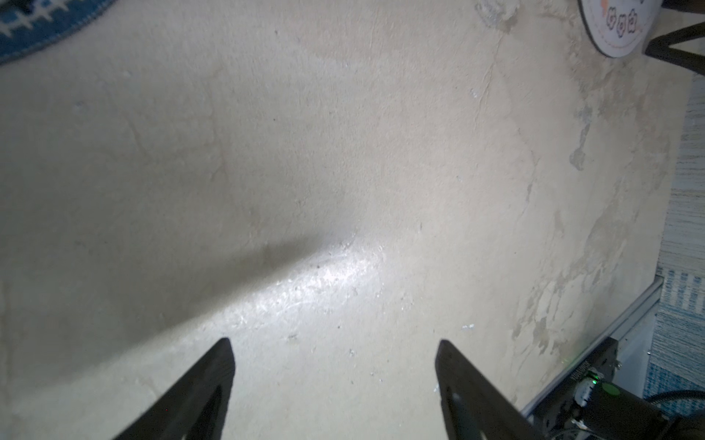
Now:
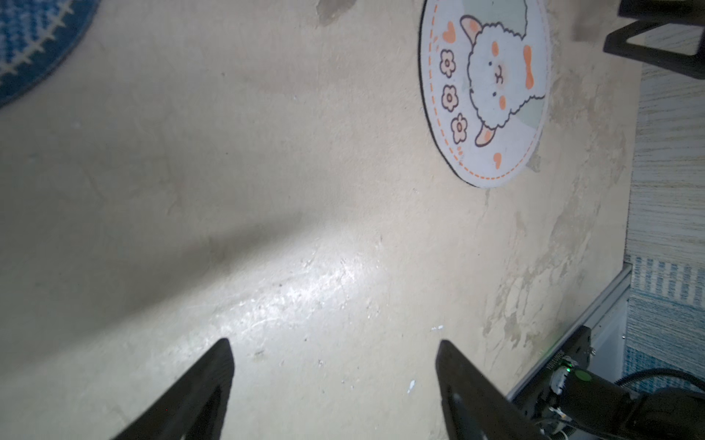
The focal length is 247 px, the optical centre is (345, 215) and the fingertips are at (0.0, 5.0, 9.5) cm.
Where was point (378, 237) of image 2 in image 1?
[417, 225]
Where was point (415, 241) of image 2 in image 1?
[454, 232]
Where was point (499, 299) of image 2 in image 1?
[531, 302]
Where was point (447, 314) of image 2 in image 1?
[479, 313]
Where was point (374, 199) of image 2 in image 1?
[417, 184]
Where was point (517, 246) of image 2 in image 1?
[553, 248]
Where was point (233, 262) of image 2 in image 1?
[273, 237]
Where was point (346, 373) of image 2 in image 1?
[375, 365]
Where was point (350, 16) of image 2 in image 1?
out of view
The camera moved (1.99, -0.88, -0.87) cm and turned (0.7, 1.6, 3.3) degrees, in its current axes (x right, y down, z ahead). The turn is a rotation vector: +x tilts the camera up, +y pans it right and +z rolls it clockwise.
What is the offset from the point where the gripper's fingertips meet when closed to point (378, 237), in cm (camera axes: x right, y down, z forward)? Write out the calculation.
In image 1: (417, 225)
Lens distortion: small
With the camera's turn undone = (417, 225) rotated by (-0.7, -1.6, -3.3) degrees = (410, 224)
Shift in x = 410 - 378 = 32 px
Pixels from centre = 410 - 345 = 65 px
Depth = (focal length * move right - pixels from centre * move ahead) / shift = (247 * 1.99 - 65 * (-0.87)) / 32 = (491.53 - (-56.55)) / 32 = 548.08 / 32 = 17.1 cm
Right of the camera = (x - centre x) * depth / focal length = (378 - 345) * 17.1 / 247 = 2.3 cm
Down from the camera = (y - centre y) * depth / focal length = (237 - 215) * 17.1 / 247 = 1.5 cm
Offset = (right, down, depth) - fingertips = (2.3, 1.5, 17.1) - (0.0, 5.0, 9.5) = (2.3, -3.5, 7.6) cm
Between the fingers? no
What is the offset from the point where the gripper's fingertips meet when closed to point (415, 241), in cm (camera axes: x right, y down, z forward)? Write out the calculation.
In image 1: (454, 232)
Lens distortion: small
With the camera's turn undone = (454, 232) rotated by (-0.7, -1.6, -3.3) degrees = (447, 229)
Shift in x = 447 - 415 = 32 px
Pixels from centre = 447 - 345 = 102 px
Depth = (focal length * move right - pixels from centre * move ahead) / shift = (247 * 1.99 - 102 * (-0.87)) / 32 = (491.53 - (-88.74)) / 32 = 580.27 / 32 = 18.1 cm
Right of the camera = (x - centre x) * depth / focal length = (415 - 345) * 18.1 / 247 = 5.1 cm
Down from the camera = (y - centre y) * depth / focal length = (241 - 215) * 18.1 / 247 = 1.9 cm
Offset = (right, down, depth) - fingertips = (5.1, 1.9, 18.1) - (0.0, 5.0, 9.5) = (5.1, -3.1, 8.6) cm
Between the fingers? no
